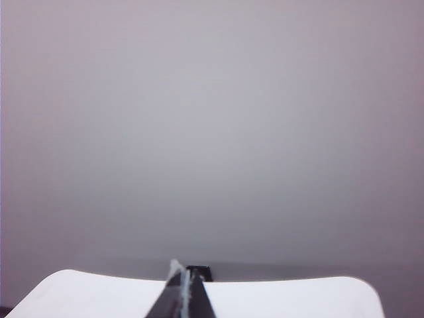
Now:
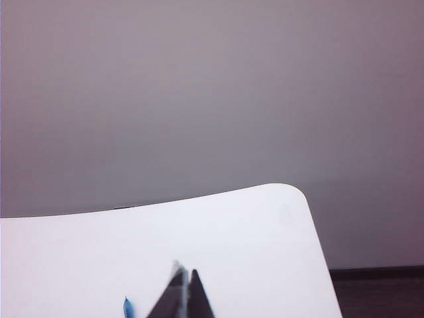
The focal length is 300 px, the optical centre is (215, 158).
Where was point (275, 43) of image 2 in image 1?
[350, 138]
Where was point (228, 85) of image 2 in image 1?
[303, 170]
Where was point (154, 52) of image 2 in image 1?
[239, 140]
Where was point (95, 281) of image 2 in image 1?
out of view
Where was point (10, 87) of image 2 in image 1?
[121, 160]
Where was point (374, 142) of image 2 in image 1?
out of view
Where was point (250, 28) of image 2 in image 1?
[325, 125]
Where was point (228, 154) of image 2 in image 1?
[299, 231]
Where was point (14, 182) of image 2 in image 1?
[110, 234]
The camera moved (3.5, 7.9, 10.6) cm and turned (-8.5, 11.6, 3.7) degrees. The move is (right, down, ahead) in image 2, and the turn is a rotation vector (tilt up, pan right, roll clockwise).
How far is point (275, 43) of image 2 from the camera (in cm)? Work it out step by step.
Match in image 1: (350, 138)
Lens distortion: small
Corrected for the turn = (350, 138) rotated by (8.5, -11.6, -3.7) degrees = (281, 89)
Shift in y = 89 - 43 = 46 px
Pixels from centre = 89 - 158 = -69 px
Depth = (focal length * move down - pixels from centre * move ahead) / shift = (300 * 7.9 - (-69) * 10.6) / 46 = (2370 - (-731.4)) / 46 = 3101.4 / 46 = 67.4 cm
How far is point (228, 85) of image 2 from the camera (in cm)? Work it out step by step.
Match in image 1: (303, 170)
Lens distortion: small
Corrected for the turn = (303, 170) rotated by (8.5, -11.6, -3.7) degrees = (239, 122)
Shift in y = 122 - 85 = 37 px
Pixels from centre = 122 - 158 = -36 px
Depth = (focal length * move down - pixels from centre * move ahead) / shift = (300 * 7.9 - (-36) * 10.6) / 37 = (2370 - (-381.6)) / 37 = 2751.6 / 37 = 74.4 cm
